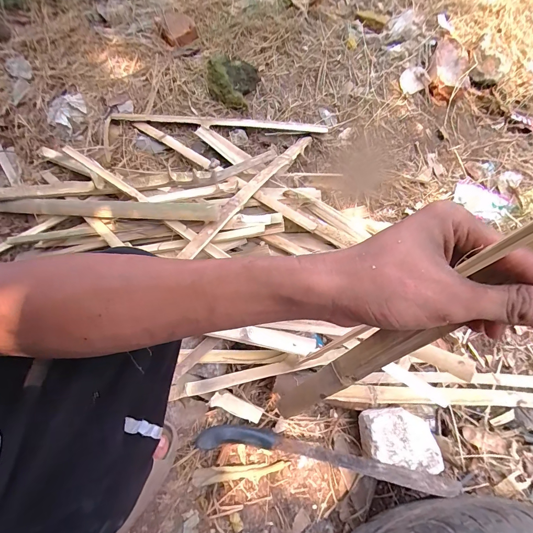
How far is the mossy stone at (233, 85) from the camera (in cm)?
78.2
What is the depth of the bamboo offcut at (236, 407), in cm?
56.4
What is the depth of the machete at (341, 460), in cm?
50.9
